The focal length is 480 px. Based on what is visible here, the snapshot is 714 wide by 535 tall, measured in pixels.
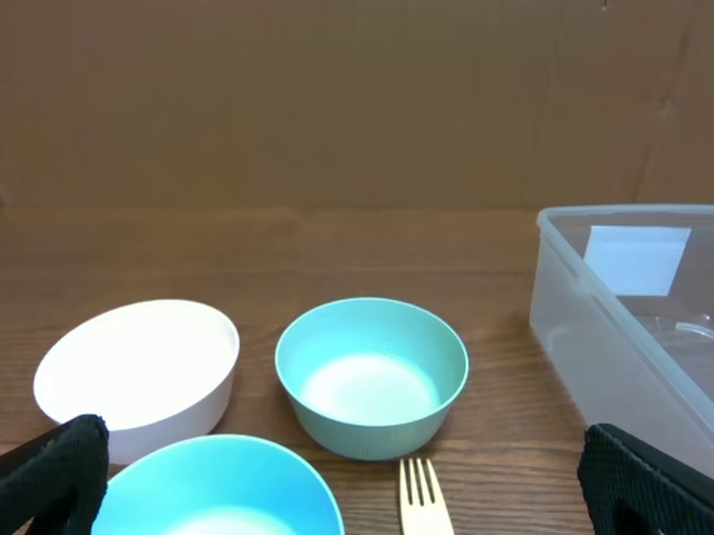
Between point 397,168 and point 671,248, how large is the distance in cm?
30.6

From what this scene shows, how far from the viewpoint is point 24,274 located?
1.528 feet

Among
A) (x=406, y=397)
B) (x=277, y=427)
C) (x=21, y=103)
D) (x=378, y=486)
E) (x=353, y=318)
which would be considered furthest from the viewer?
(x=21, y=103)

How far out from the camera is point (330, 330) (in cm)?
34.7

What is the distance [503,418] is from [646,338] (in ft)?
0.369

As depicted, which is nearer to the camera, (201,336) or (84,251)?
(201,336)

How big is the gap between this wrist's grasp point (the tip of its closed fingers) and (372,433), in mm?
171

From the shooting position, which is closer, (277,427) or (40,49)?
(277,427)

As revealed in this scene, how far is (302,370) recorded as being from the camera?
32.9 centimetres

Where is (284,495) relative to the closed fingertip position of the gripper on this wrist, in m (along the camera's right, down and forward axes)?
(-0.033, 0.080, 0.144)

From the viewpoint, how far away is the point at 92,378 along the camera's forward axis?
0.305m

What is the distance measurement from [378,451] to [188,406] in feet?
0.351

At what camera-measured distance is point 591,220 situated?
367mm

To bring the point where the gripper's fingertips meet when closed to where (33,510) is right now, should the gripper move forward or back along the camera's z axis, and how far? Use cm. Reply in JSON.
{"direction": "back", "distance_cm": 2.3}

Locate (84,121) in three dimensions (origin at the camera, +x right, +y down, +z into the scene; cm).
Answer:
(-31.6, -16.9, 54.9)

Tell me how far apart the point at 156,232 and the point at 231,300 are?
179 millimetres

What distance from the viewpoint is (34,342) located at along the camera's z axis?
377 millimetres

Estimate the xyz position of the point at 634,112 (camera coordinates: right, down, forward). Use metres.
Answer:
(0.323, -0.181, 0.564)

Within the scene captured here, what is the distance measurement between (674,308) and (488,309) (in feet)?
0.510

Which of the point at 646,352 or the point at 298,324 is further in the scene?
the point at 298,324

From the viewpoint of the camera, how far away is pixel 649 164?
0.598 metres

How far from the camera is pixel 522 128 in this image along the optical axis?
22.42 inches

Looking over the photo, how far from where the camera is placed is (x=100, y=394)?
1.010 ft

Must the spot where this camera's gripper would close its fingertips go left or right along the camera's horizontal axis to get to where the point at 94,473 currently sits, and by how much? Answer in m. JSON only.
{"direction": "left", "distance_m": 0.047}

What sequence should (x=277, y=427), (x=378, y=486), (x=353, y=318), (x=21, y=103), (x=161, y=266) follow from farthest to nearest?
(x=21, y=103) > (x=161, y=266) > (x=353, y=318) > (x=277, y=427) > (x=378, y=486)

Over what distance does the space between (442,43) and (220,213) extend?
322 millimetres

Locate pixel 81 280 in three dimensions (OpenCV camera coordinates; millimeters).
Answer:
(-265, 12, 457)
